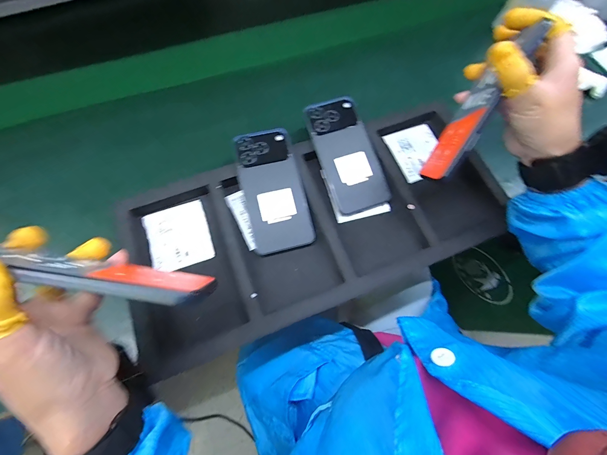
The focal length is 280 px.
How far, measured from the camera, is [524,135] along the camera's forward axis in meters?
0.273

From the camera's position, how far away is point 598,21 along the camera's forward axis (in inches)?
19.89

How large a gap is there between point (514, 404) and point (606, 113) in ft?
1.759

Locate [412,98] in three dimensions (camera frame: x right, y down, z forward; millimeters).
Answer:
(181, -213, 471)

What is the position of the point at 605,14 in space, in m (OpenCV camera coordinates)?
(0.538, -0.379, 0.507)

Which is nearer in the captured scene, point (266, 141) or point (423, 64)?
point (266, 141)

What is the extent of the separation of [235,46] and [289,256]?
40.1cm

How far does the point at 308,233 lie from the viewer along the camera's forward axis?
361mm

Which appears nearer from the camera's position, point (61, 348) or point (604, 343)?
point (61, 348)

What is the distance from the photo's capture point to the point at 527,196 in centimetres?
31.2

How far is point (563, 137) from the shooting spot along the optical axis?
257 mm

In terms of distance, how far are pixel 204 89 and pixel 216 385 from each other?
923 millimetres

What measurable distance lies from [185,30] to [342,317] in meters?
0.799

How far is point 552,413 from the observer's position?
19.0cm

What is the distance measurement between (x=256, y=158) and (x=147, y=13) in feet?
1.870

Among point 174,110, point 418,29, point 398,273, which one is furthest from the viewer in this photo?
point 418,29

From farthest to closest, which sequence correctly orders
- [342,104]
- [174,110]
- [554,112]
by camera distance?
1. [174,110]
2. [342,104]
3. [554,112]

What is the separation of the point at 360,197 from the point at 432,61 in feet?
1.008

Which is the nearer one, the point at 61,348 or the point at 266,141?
the point at 61,348

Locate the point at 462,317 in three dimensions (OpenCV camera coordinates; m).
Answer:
(0.642, 0.363, 1.150)

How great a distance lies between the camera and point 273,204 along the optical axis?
36.6 cm

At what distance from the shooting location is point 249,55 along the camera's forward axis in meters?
0.517

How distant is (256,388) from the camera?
1.483 feet
